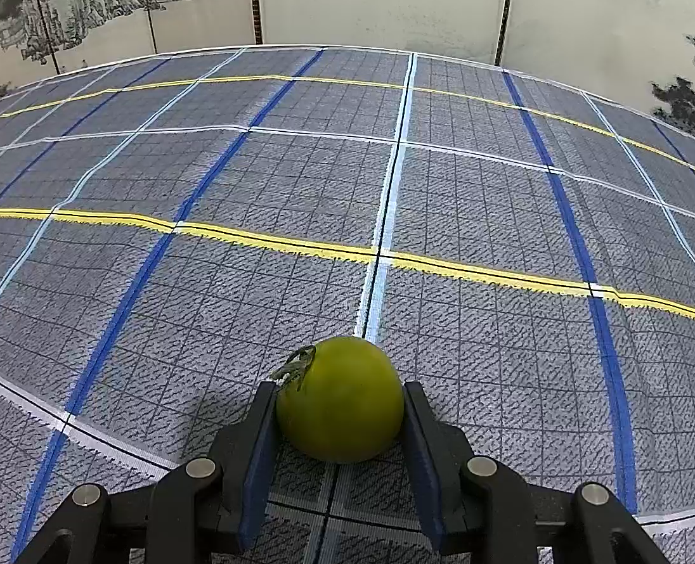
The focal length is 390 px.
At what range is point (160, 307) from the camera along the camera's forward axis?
0.494 ft

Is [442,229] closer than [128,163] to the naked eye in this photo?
Yes

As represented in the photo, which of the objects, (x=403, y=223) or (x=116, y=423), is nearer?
(x=116, y=423)

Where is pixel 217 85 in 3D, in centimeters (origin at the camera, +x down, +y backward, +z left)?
(-19.0, -32.5, 12.3)

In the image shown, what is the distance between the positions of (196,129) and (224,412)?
0.219m

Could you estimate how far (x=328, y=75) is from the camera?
33.0cm

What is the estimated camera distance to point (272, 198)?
200 mm

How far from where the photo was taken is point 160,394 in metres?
0.125

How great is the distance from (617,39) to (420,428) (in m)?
0.793

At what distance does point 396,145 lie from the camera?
0.239m

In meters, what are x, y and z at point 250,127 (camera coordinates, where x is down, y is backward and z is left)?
(-0.110, -0.255, 0.068)

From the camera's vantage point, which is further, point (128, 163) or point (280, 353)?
point (128, 163)

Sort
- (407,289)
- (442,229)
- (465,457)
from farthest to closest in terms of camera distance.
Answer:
(442,229) → (407,289) → (465,457)

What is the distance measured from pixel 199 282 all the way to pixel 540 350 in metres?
0.144

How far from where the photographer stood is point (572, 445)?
113 millimetres

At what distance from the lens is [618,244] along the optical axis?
184 millimetres

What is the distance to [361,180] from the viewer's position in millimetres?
211

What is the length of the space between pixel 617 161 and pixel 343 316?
0.270 metres

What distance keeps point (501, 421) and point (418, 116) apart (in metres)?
0.227

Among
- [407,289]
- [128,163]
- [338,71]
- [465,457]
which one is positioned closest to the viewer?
[465,457]

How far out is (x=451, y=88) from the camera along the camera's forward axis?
1.041 ft

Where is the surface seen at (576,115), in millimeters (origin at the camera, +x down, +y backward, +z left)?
(-163, -308, -224)

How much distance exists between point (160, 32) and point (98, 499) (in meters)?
1.214
